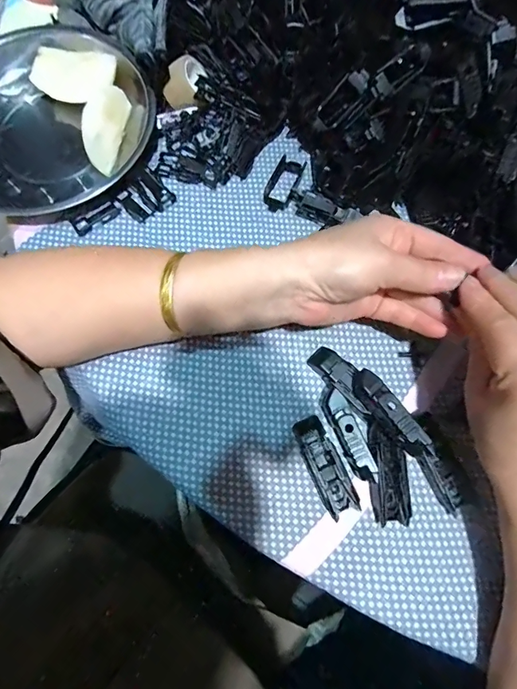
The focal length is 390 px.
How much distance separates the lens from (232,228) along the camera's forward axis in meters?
0.329

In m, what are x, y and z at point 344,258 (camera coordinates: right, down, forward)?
(0.047, -0.047, 0.217)

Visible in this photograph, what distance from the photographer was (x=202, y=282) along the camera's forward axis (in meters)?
0.229

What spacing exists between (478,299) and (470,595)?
18.9 cm

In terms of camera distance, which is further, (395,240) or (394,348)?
(394,348)

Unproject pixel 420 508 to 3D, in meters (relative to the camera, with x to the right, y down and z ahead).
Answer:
(0.111, 0.112, 0.267)

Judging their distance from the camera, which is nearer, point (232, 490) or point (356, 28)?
point (232, 490)

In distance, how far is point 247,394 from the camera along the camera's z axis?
286mm

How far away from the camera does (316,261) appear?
218mm

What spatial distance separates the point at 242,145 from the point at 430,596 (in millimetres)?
360

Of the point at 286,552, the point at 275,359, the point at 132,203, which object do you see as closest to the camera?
the point at 286,552

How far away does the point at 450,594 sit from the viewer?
0.828 ft

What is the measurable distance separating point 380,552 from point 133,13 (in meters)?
0.447

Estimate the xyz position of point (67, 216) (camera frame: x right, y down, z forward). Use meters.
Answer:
(-0.156, -0.105, 0.322)

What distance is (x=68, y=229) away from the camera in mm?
322

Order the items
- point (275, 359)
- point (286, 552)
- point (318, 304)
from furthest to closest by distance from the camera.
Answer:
1. point (275, 359)
2. point (286, 552)
3. point (318, 304)

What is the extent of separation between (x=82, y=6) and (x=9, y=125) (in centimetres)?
12.1

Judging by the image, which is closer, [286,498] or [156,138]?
[286,498]

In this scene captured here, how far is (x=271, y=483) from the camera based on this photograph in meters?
0.270

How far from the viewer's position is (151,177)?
1.105 feet

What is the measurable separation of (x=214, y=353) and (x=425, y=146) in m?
0.224

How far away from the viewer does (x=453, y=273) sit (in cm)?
22.9

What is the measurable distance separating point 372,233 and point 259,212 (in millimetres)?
134
